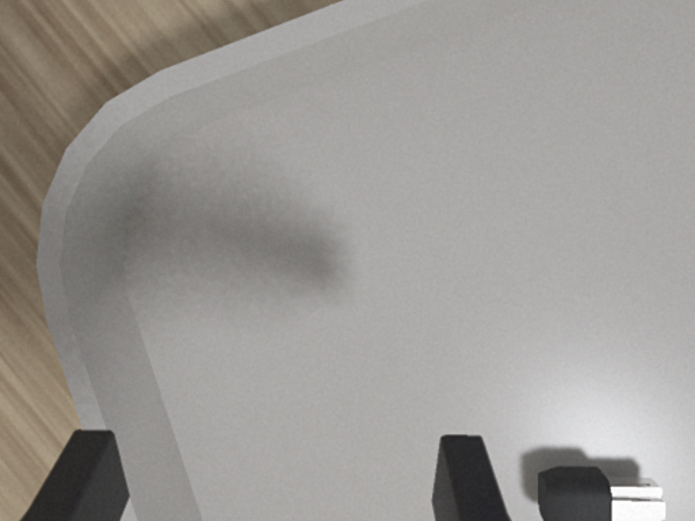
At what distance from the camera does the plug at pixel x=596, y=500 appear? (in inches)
About 6.3 in

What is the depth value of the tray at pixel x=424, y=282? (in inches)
About 6.9 in

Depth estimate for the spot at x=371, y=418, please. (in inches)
About 7.1 in

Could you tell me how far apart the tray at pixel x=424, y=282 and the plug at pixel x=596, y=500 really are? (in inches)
About 3.2 in

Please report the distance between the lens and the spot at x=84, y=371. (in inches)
About 5.9 in

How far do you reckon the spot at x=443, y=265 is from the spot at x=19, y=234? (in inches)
About 5.9 in

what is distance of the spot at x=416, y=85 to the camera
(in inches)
About 6.7 in

